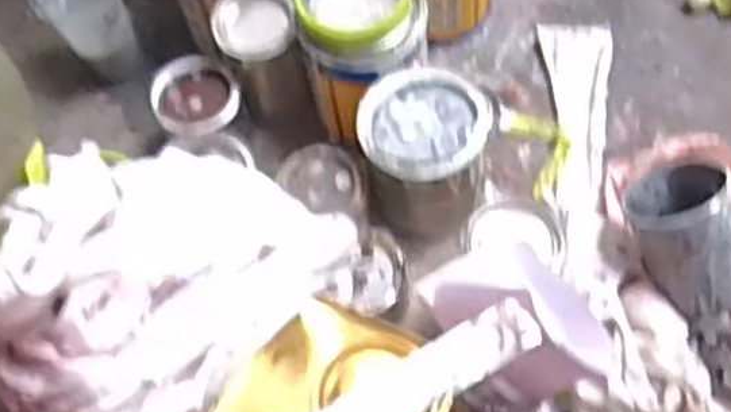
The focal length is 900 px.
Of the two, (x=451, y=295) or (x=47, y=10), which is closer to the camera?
(x=451, y=295)

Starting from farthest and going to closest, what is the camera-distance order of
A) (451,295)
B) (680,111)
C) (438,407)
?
(680,111) > (451,295) > (438,407)

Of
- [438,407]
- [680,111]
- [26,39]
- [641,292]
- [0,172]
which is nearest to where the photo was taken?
[438,407]

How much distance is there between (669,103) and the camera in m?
0.835

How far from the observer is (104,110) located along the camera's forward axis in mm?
870

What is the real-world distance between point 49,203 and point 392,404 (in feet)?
0.739

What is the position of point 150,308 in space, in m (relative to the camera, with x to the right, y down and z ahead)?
(-0.118, 0.057, 0.509)

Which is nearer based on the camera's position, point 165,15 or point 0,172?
point 0,172

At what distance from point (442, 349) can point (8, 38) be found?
648mm

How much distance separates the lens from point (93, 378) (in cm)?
48.2

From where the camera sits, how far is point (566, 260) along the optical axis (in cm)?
68.6

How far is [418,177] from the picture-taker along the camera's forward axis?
68.7 cm

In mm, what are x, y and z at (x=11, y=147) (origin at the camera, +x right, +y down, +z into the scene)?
(-200, -33, 532)

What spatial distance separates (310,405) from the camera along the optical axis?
456 mm

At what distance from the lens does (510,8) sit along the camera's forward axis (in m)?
0.901

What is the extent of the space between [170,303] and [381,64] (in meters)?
0.304

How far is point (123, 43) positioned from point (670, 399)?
582mm

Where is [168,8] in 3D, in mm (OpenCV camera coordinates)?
(-192, -193, 906)

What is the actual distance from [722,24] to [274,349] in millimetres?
614

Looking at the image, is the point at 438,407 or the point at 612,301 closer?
the point at 438,407

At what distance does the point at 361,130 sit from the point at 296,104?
152 mm

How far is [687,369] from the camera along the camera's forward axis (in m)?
0.639

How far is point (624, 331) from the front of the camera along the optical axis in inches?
25.60
